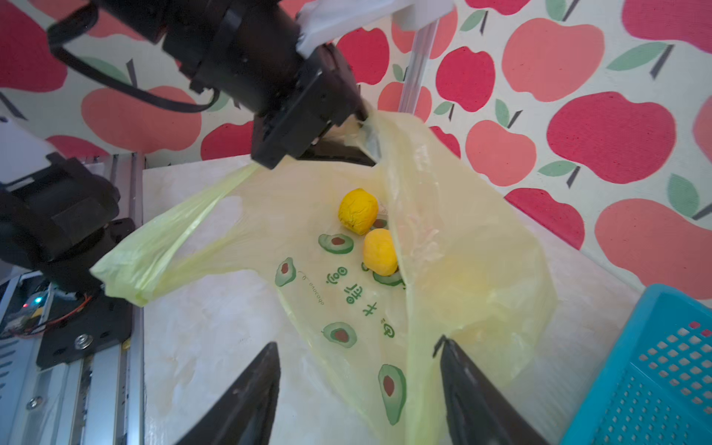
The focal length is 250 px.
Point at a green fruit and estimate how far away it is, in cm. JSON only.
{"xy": [339, 332], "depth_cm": 31.4}
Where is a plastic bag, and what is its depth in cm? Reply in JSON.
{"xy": [359, 308], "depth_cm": 34.4}
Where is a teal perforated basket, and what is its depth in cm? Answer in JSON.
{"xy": [649, 401], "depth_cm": 30.8}
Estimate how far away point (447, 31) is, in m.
0.684
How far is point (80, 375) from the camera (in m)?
0.251
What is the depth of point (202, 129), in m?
0.569
